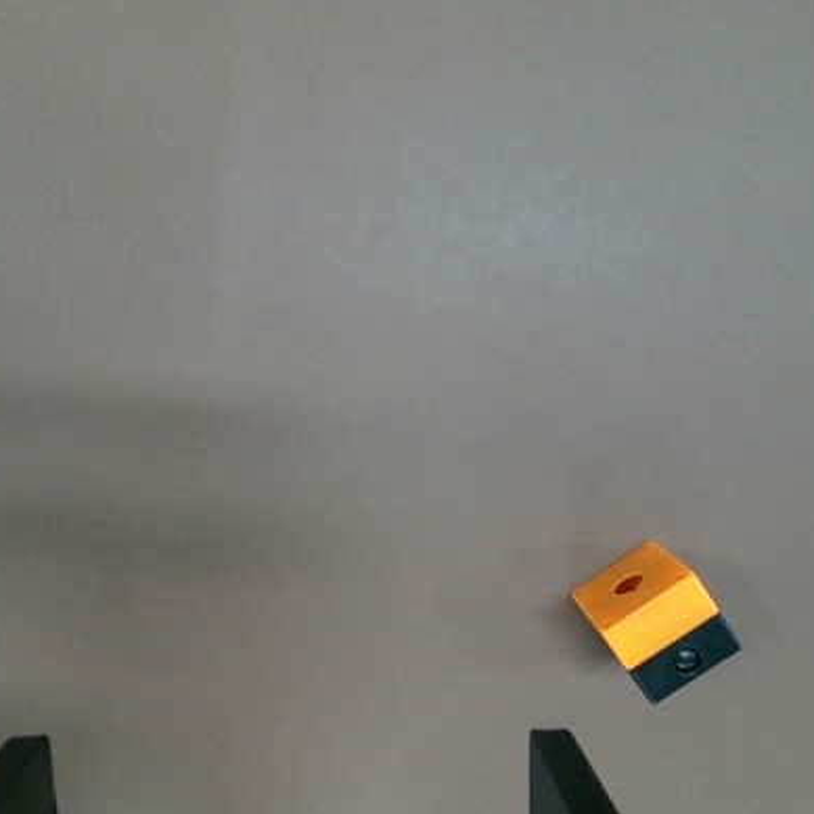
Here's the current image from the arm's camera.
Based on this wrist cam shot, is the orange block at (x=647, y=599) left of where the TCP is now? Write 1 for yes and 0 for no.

0

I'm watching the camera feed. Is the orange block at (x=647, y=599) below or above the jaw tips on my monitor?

above

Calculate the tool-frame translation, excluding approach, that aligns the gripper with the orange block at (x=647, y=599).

right by 8.3 inches, down by 3.1 inches

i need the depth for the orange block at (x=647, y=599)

20.8 inches

